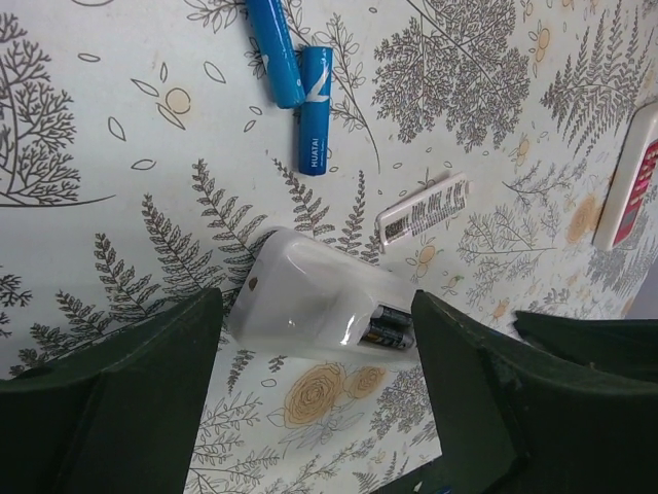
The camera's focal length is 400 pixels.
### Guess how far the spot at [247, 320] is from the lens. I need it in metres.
About 0.146 metres from the camera.

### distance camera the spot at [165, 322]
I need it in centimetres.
It's about 10.6 centimetres away.

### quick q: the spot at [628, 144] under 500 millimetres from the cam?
yep

